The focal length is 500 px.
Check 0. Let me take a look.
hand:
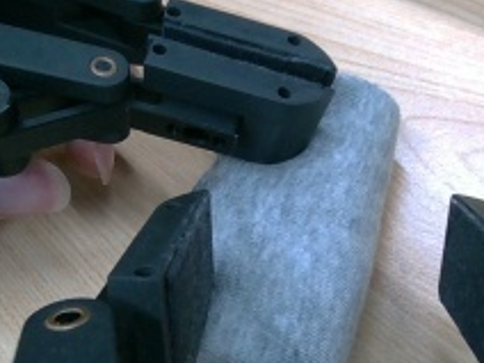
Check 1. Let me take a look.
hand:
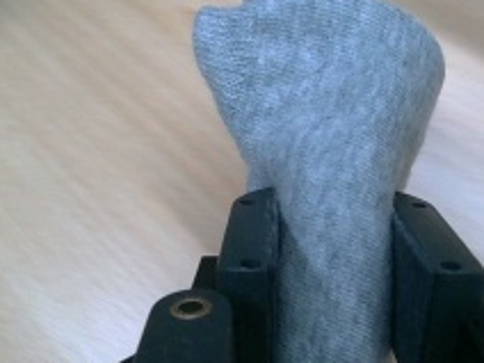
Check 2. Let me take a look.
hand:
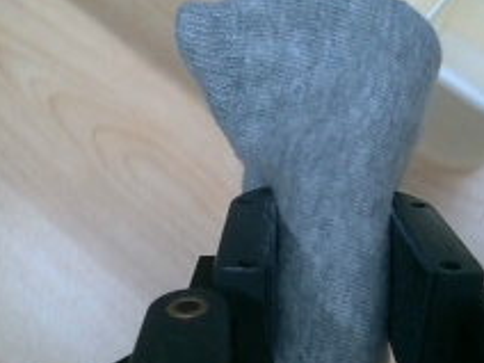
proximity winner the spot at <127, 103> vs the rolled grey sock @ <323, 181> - The rolled grey sock @ <323, 181>
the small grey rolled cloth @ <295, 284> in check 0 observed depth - 10.4 cm
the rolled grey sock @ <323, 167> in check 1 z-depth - 9.1 cm
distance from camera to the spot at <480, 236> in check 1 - 12.7 cm
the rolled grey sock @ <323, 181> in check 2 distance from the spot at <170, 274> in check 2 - 14.9 cm
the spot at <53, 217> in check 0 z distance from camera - 17.4 cm
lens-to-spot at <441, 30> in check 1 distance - 16.0 cm
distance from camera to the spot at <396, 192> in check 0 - 13.5 cm
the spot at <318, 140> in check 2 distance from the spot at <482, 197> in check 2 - 15.4 cm
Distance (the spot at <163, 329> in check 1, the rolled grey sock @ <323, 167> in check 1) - 4.2 cm
